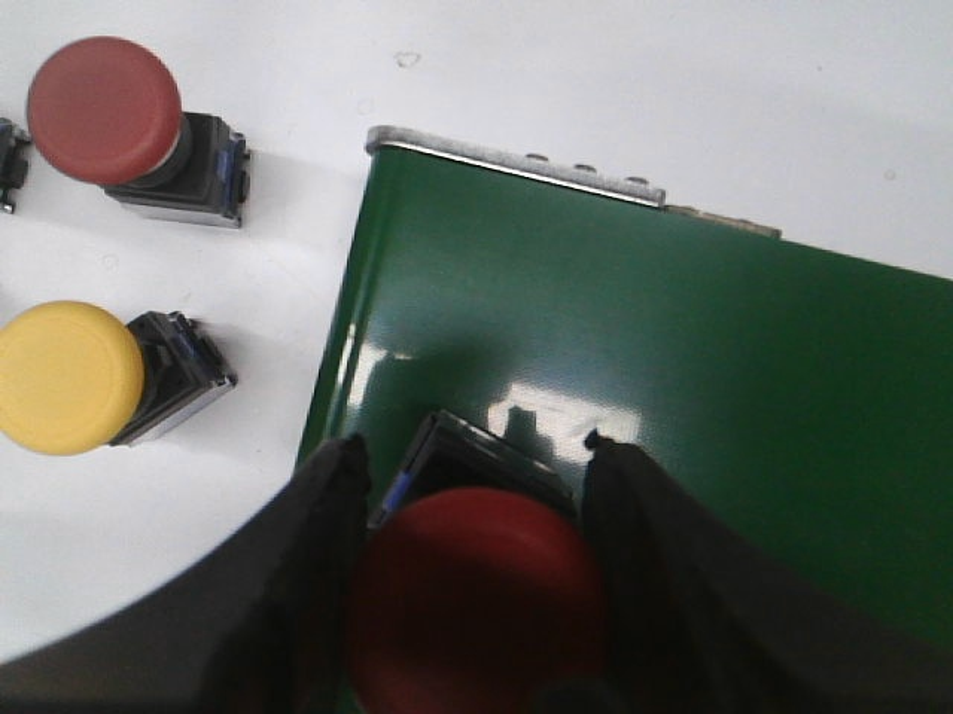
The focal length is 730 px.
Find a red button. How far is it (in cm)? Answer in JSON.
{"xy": [104, 104], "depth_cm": 18.6}
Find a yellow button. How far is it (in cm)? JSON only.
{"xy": [70, 360], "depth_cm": 18.0}
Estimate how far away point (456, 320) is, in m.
0.191
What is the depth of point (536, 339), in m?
0.192
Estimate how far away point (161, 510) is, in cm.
25.1
